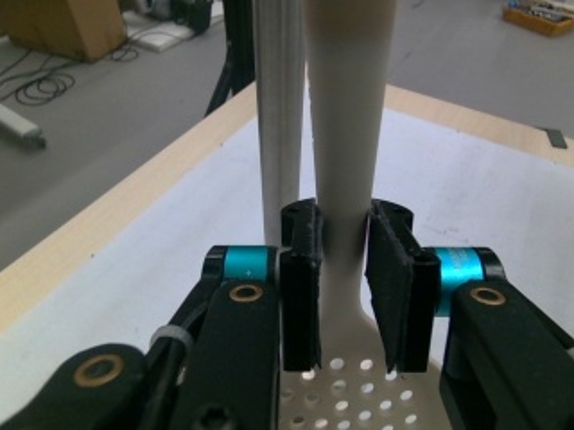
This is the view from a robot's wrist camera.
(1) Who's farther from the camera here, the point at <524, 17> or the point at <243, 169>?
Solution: point at <524, 17>
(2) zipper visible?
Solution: no
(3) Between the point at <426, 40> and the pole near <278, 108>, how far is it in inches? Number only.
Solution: 97.8
